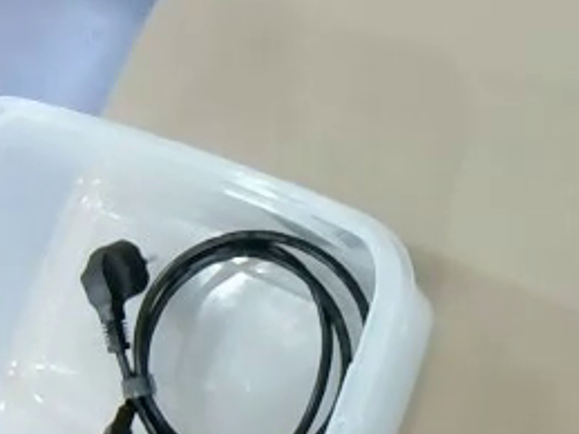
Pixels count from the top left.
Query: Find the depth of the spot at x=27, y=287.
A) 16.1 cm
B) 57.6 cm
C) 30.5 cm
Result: B
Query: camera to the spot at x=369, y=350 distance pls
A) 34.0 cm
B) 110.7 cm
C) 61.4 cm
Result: A
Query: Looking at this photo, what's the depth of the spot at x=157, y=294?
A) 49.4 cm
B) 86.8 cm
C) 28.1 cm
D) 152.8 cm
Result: A
